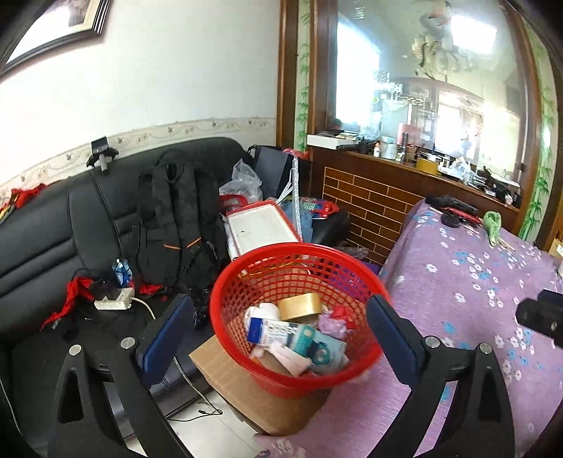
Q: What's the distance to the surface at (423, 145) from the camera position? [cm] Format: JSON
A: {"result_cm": 83.3}
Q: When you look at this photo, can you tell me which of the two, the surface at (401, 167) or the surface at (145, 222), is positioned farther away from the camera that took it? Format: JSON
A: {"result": "surface at (401, 167)"}
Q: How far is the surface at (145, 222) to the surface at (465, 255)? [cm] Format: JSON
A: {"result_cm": 99.3}
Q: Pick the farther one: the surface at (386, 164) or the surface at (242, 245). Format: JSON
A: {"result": "surface at (386, 164)"}
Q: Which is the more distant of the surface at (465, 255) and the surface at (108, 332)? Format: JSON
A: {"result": "surface at (108, 332)"}
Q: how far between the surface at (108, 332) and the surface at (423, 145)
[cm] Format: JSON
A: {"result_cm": 153.3}
